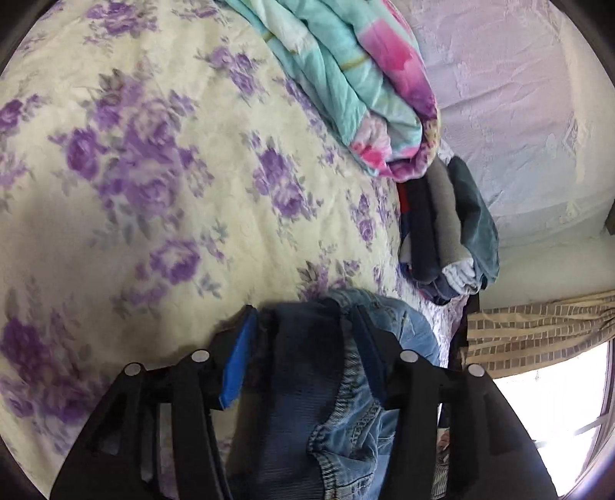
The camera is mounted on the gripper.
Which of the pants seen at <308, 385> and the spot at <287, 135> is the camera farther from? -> The spot at <287, 135>
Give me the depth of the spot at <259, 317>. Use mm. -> Approximately 113 mm
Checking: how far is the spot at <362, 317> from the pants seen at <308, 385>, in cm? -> Approximately 4.2 cm
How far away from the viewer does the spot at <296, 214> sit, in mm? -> Approximately 141 mm
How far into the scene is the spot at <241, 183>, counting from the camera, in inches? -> Approximately 4.4 in
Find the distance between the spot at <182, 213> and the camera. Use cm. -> Approximately 8.7 cm
